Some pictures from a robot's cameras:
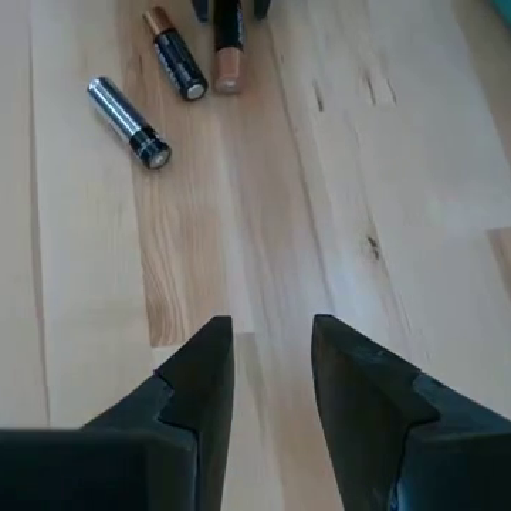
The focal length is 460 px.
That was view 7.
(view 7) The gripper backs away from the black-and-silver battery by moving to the right.
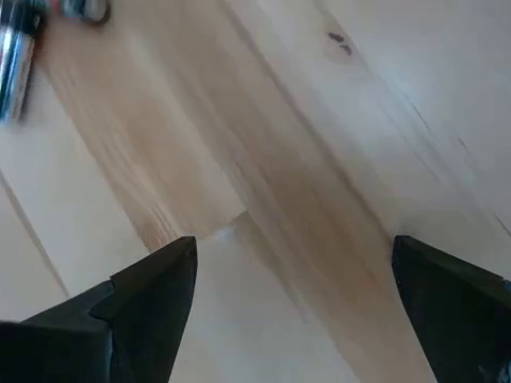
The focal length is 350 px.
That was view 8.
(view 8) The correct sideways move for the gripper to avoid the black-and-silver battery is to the right.
